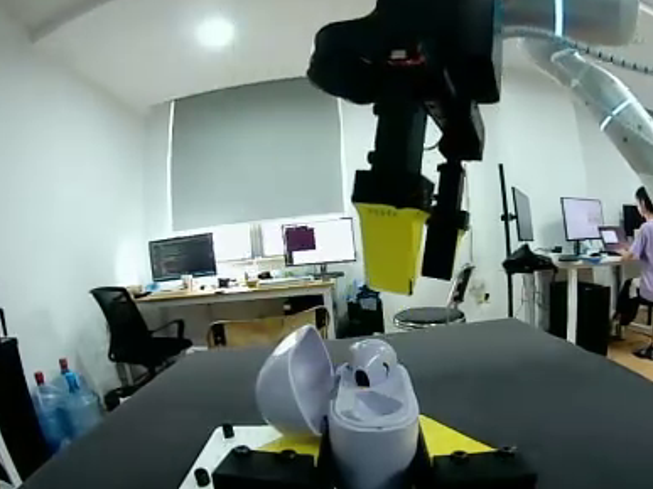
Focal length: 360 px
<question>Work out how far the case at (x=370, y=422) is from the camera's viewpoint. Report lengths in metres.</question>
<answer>The camera is 0.079 m from the case at (x=370, y=422).</answer>
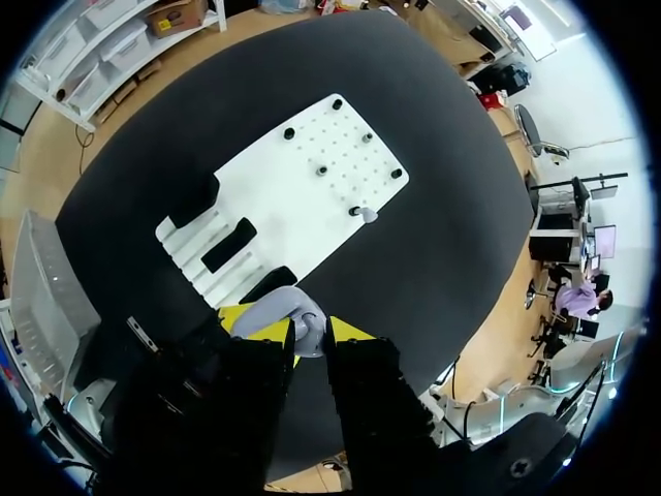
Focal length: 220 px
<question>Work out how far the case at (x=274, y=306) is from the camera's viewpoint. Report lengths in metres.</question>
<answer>The camera is 0.102 m from the case at (x=274, y=306).</answer>
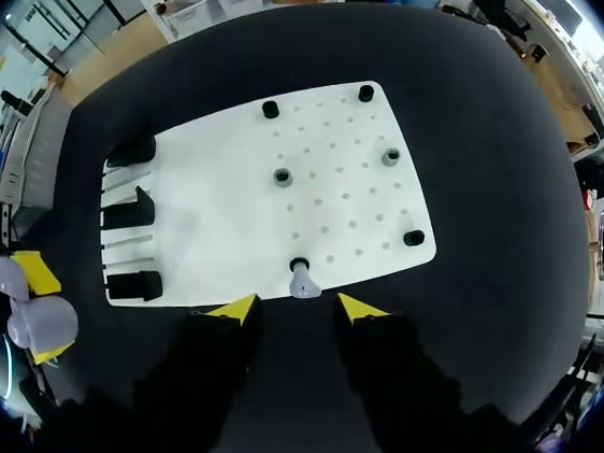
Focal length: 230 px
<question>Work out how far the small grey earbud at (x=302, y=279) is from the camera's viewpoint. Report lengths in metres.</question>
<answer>The camera is 0.120 m from the small grey earbud at (x=302, y=279).</answer>
